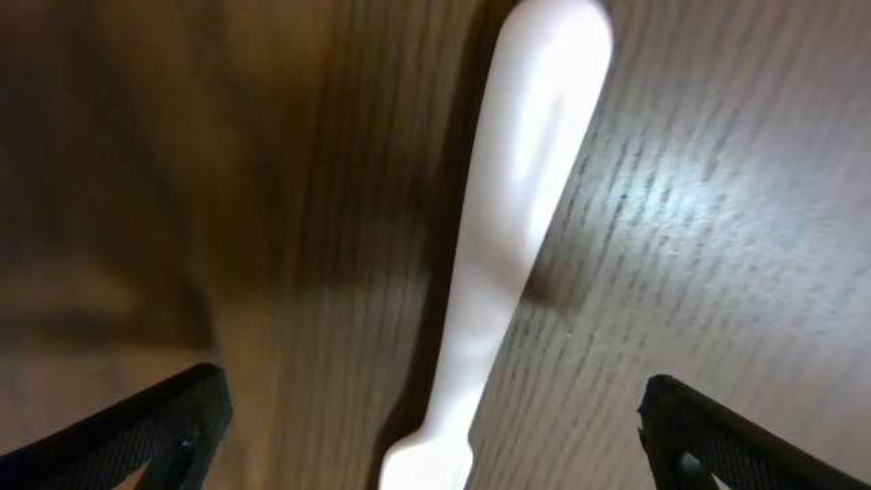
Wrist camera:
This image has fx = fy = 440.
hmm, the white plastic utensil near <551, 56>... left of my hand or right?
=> right
